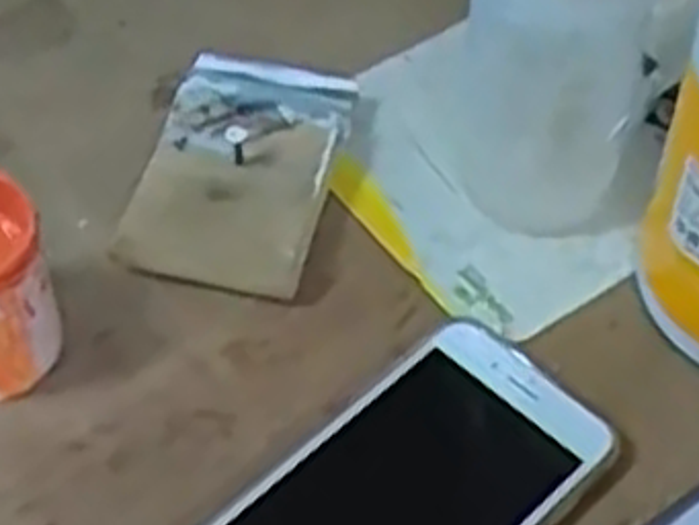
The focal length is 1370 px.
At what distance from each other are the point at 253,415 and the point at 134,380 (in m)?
0.05

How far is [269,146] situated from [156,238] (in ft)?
0.20

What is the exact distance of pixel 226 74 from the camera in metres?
0.57

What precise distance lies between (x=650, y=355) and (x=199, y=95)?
0.673ft

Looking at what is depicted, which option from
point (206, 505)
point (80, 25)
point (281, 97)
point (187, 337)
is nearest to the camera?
point (206, 505)

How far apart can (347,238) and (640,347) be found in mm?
119

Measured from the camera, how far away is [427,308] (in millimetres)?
518

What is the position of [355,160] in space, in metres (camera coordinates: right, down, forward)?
(0.002, -0.041, 0.558)

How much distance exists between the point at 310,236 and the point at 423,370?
0.07 metres

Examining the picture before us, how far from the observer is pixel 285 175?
53.6 centimetres

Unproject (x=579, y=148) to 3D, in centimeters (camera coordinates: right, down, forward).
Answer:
(8.3, -4.1, 50.0)

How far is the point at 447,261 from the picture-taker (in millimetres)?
524

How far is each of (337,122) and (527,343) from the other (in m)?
0.12

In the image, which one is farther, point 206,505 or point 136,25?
point 136,25

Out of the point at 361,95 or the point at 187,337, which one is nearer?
the point at 187,337

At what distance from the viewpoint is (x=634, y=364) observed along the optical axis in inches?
19.82

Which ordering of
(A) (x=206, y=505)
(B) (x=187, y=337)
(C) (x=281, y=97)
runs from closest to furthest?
(A) (x=206, y=505) → (B) (x=187, y=337) → (C) (x=281, y=97)

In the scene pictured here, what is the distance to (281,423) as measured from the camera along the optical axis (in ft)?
1.57

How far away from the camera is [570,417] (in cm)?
47.5

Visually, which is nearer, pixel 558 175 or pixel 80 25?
pixel 558 175

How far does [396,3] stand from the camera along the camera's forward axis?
0.64 metres

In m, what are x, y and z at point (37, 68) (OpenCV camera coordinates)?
(-0.138, -0.086, 0.605)

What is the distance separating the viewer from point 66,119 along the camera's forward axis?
0.59m
